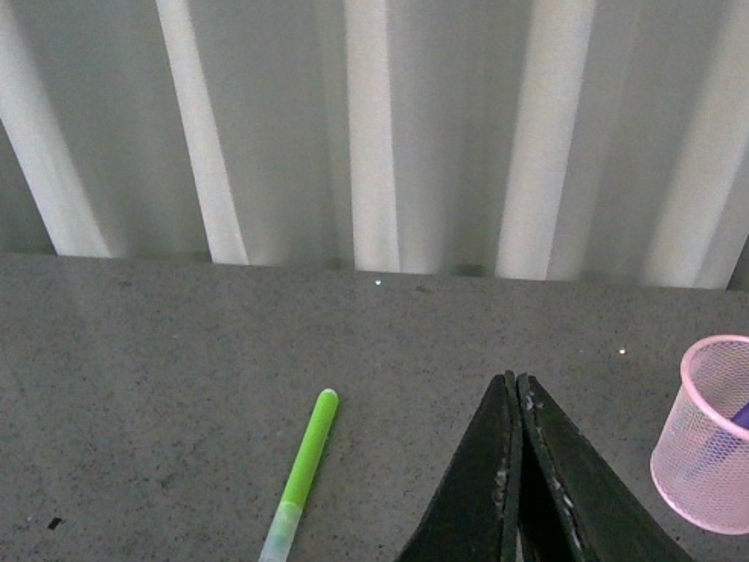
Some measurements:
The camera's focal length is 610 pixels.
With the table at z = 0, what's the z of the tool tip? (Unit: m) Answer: I'd estimate 0.271 meters.
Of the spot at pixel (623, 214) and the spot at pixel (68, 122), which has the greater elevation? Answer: It's the spot at pixel (68, 122).
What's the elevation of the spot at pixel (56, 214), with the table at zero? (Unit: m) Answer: It's 0.050 meters up.
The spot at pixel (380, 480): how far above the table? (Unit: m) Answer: It's 0.000 meters up.
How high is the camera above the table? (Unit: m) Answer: It's 0.344 meters up.
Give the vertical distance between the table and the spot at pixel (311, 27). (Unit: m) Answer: Its height is 0.224 meters.
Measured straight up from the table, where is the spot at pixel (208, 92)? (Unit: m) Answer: It's 0.182 meters up.
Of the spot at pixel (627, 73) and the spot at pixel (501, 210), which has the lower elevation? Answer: The spot at pixel (501, 210) is lower.
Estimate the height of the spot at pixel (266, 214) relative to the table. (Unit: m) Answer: Its height is 0.055 meters.
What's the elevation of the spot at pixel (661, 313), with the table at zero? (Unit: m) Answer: It's 0.000 meters up.
